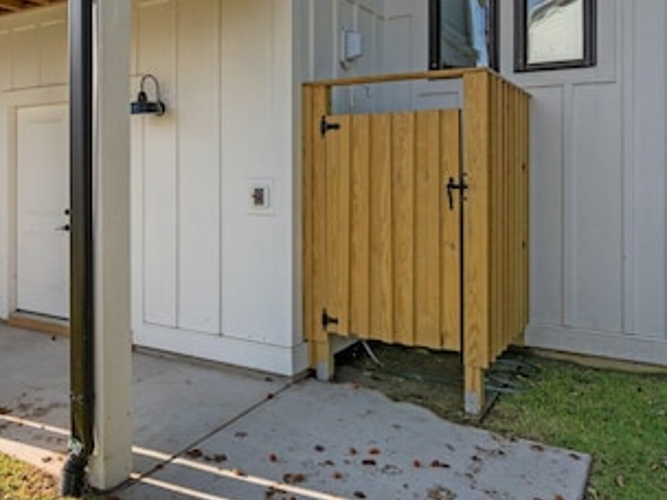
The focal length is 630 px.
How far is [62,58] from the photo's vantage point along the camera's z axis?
17.3ft

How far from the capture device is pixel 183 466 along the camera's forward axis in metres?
3.37

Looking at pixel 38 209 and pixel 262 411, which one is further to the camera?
pixel 38 209

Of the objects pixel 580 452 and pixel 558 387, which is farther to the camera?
pixel 558 387

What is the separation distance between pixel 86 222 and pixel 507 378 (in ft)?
11.3

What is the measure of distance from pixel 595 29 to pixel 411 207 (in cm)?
224

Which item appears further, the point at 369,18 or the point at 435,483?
the point at 369,18

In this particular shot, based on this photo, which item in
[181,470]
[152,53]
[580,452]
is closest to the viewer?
[181,470]

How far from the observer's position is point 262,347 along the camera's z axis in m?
4.79

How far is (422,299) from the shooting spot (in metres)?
4.44

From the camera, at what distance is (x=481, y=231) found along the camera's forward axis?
416 cm

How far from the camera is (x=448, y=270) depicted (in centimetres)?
433

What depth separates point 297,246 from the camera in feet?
15.4

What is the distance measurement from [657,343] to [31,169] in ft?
17.8

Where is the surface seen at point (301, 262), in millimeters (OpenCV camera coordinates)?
(-262, 75, 4740)

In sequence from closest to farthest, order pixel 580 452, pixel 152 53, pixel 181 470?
pixel 181 470 < pixel 580 452 < pixel 152 53

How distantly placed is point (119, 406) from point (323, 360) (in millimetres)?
2005

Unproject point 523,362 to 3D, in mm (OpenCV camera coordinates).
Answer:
(1424, 847, 5525)

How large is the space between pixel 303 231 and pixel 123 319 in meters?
1.95

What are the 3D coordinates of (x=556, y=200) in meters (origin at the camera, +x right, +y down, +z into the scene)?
(1.73, -0.43, 5.51)

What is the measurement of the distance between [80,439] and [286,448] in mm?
1201

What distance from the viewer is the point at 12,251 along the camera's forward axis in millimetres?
5800

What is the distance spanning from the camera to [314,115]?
4622mm
